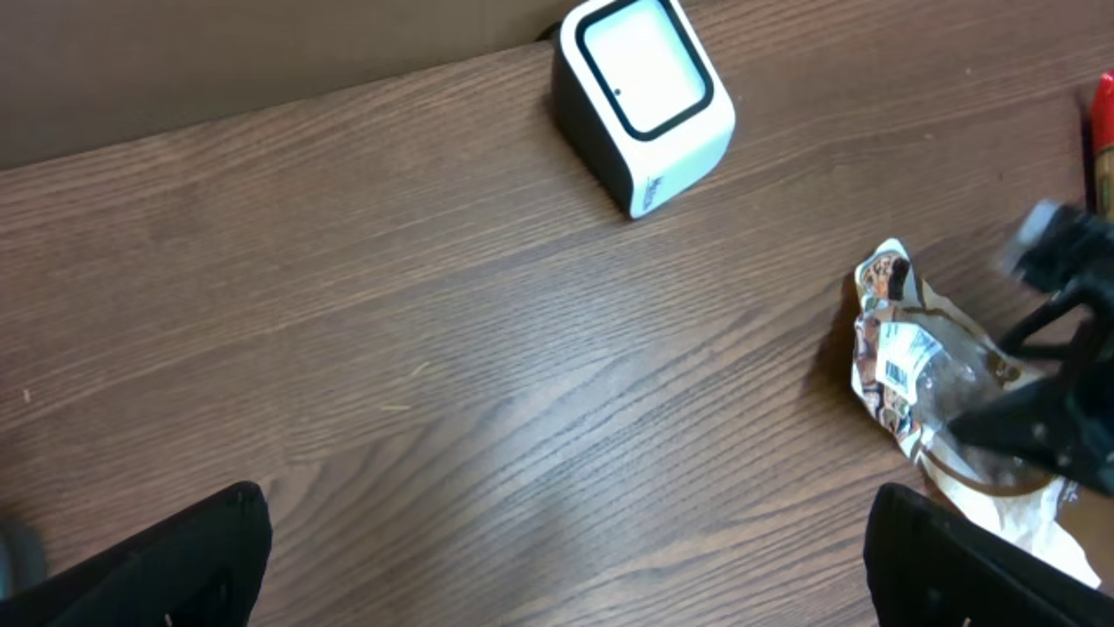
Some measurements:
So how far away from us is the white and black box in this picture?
35.1 cm
